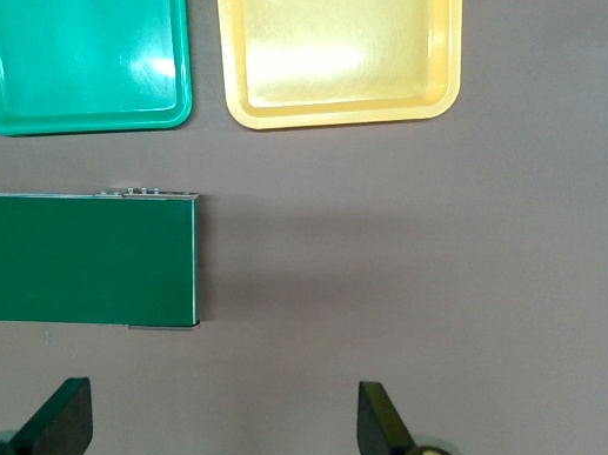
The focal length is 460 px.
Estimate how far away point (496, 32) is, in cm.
52.0
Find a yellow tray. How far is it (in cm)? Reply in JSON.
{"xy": [341, 31], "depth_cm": 52.3}
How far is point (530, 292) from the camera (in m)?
0.58
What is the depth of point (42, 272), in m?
0.52
